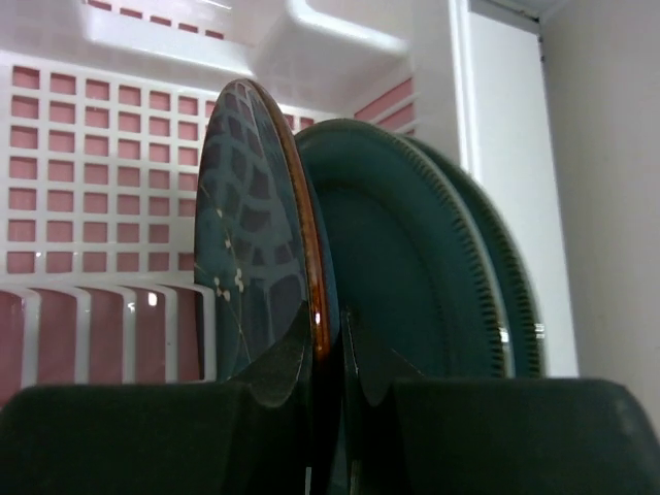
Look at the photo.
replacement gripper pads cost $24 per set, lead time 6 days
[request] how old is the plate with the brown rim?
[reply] can't tell from the photo
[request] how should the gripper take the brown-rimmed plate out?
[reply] Pinch it gently by the rim and pull it straight out so it doesn't knock the plates beside it.
[request] In this photo, does the dish rack seen at column 103, row 165 lie less than 100 millimetres from the point the shot was taken from?
[reply] no
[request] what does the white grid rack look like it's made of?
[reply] It looks like molded plastic.
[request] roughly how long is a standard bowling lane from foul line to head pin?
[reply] It's 60 feet, about 18.3 m.
[request] closest to cam between the spot at column 391, row 136 and the dark plate seen at column 254, row 237?
[reply] the spot at column 391, row 136
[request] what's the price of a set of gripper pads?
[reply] A set costs $24.
[request] Estimate depth: the spot at column 460, row 209. Report lengths in millimetres.
[reply] about 140 millimetres
